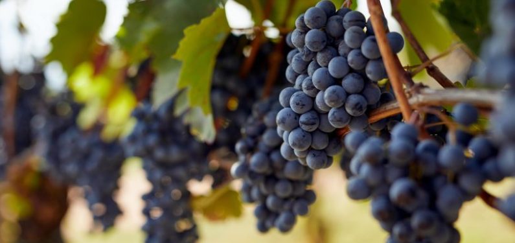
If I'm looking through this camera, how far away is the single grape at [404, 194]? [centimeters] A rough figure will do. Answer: That's 36 cm.
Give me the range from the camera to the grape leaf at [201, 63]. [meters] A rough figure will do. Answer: 0.56 m, roughly.
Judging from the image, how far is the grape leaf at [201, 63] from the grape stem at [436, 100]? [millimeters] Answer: Just about 231 mm.
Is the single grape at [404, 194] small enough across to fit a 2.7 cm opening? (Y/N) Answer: Y
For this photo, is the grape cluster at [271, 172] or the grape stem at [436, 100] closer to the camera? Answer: The nearer one is the grape stem.
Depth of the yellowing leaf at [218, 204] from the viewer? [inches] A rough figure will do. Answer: About 28 in.
